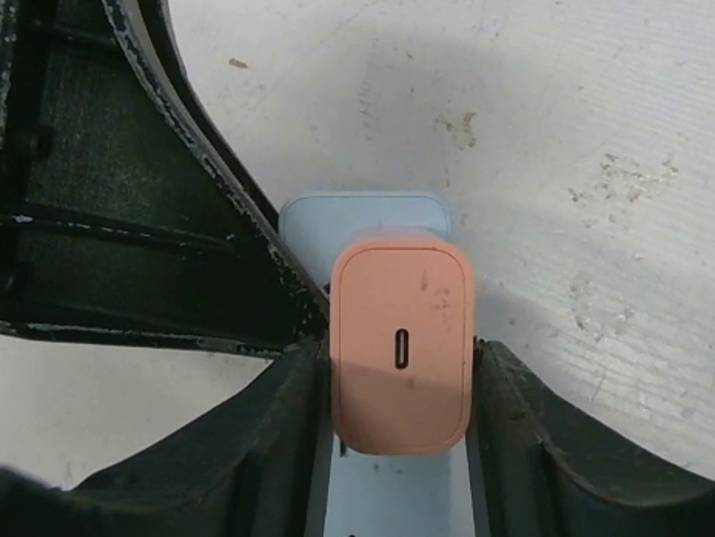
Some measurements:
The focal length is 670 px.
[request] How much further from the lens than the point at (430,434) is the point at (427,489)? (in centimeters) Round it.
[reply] 5
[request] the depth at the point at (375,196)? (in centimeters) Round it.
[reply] 17
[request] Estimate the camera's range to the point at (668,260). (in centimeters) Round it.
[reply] 22
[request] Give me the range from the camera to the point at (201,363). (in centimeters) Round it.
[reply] 29
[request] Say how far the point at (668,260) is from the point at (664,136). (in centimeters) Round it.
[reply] 5
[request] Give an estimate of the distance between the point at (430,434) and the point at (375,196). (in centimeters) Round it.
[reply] 6
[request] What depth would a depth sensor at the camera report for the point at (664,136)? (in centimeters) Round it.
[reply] 23
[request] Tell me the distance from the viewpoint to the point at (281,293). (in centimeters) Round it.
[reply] 16
